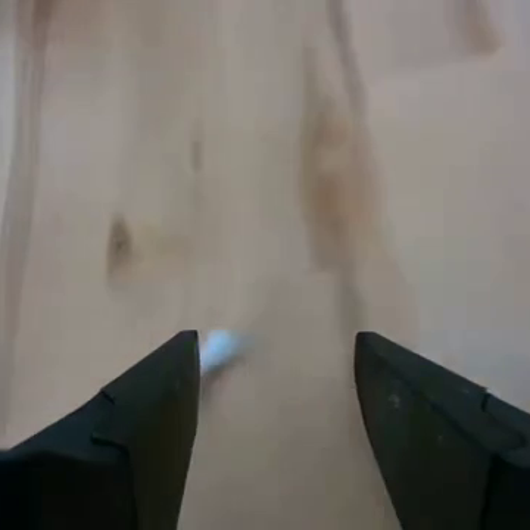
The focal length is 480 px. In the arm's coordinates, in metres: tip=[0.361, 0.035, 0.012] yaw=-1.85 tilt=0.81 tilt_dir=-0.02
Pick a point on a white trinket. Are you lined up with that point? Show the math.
White trinket: pixel (218, 349)
Going straight down, the gripper lands at: (293, 370)
Error right in the image ≈ -0.020 m
Error up in the image ≈ 0.008 m
Image right, in the arm's axes = (cos(yaw), sin(yaw)) = (cos(-1.85), sin(-1.85)) = (-0.276, -0.961)
Image up, in the arm's axes = (-sin(yaw), cos(yaw)) = (0.961, -0.276)
Move = error right × image right + error up × image up = -0.020 × (-0.276, -0.961) + 0.008 × (0.961, -0.276) = (0.013, 0.017) m
Goal = tip + move = (0.361, 0.035) + (0.013, 0.017) = (0.374, 0.052) m
Length of the move = √(0.013² + 0.017²) = 0.021 m
Lined up (within 0.02 m)? 0.021 ≥ 0.02, so no
